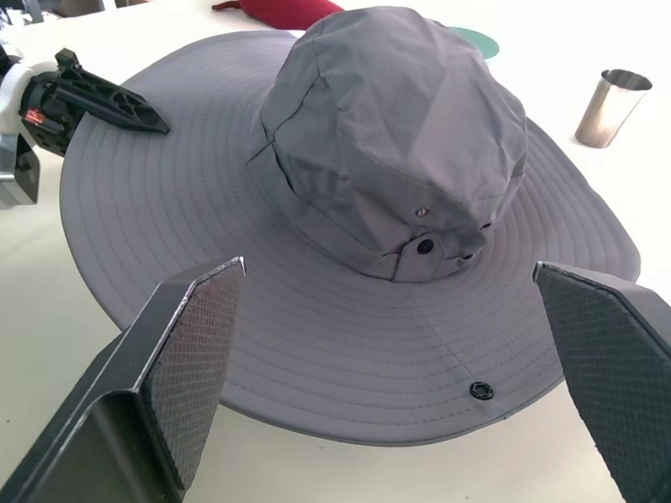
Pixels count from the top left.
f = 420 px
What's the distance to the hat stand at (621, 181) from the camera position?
The camera can't see the hat stand from here.
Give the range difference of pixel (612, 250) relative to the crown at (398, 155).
With the crown at (398, 155) set to zero depth, pixel (612, 250) sits at 4.1 cm.
